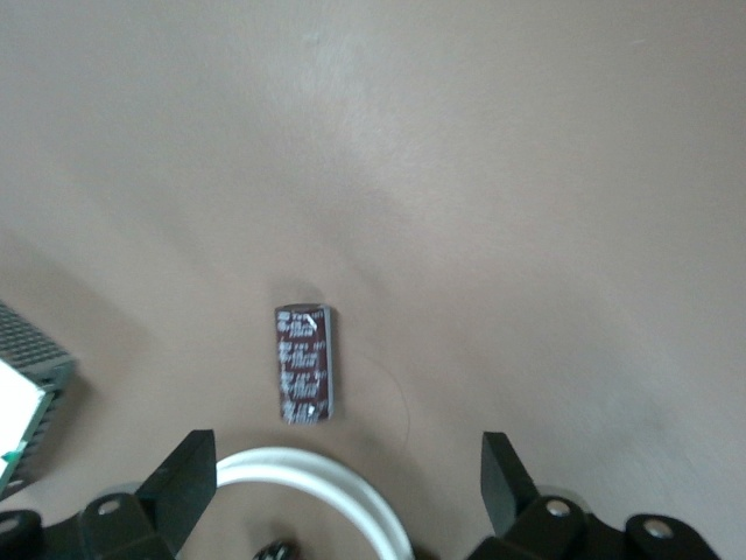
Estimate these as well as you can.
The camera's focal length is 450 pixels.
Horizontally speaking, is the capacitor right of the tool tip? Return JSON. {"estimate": false}
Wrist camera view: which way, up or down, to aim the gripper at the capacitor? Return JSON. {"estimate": "up"}
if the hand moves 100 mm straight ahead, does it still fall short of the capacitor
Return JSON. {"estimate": false}
